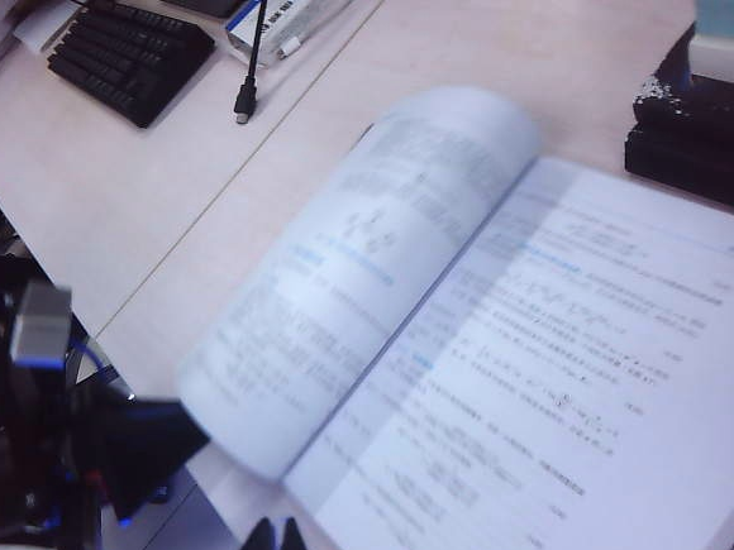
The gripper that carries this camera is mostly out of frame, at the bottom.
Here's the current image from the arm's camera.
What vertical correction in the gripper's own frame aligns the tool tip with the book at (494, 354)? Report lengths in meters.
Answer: The gripper should go 0.11 m down.
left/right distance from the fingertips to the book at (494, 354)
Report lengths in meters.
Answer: 0.09 m to the right, approximately.
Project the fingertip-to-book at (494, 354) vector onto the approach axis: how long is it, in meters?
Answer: Approx. 0.19 m.
